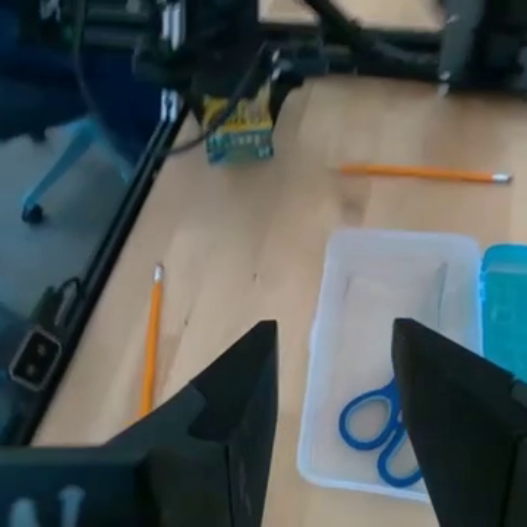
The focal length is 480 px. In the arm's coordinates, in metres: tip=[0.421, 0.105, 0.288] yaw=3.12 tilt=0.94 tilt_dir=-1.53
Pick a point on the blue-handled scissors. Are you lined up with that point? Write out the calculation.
Blue-handled scissors: pixel (382, 395)
Spot straight below the gripper: (344, 506)
Error right in the picture ≈ 0.035 m
Error up in the picture ≈ 0.079 m
Picture right, in the arm's axes = (cos(yaw), sin(yaw)) = (cos(3.12), sin(3.12)) = (-1.000, 0.022)
Picture up, in the arm's axes = (-sin(yaw), cos(yaw)) = (-0.022, -1.000)
Move = error right · picture right + error up · picture up = 0.035 · (-1.000, 0.022) + 0.079 · (-0.022, -1.000) = (-0.037, -0.078) m
Goal = tip + move = (0.421, 0.105) + (-0.037, -0.078) = (0.384, 0.027) m
Distance to move = √((-0.037)² + (-0.078)²) = 0.086 m
Lined up (within 0.02 m)? 0.086 ≥ 0.02, so no
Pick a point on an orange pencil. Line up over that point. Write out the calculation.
Orange pencil: pixel (425, 173)
Spot straight below the gripper: (344, 506)
Error right in the picture ≈ 0.103 m
Error up in the picture ≈ 0.311 m
Picture right, in the arm's axes = (cos(yaw), sin(yaw)) = (cos(3.12), sin(3.12)) = (-1.000, 0.022)
Picture up, in the arm's axes = (-sin(yaw), cos(yaw)) = (-0.022, -1.000)
Move = error right · picture right + error up · picture up = 0.103 · (-1.000, 0.022) + 0.311 · (-0.022, -1.000) = (-0.110, -0.309) m
Goal = tip + move = (0.421, 0.105) + (-0.110, -0.309) = (0.311, -0.204) m
Distance to move = √((-0.110)² + (-0.309)²) = 0.328 m
Lined up to begin with (within 0.02 m)? 0.328 ≥ 0.02, so no
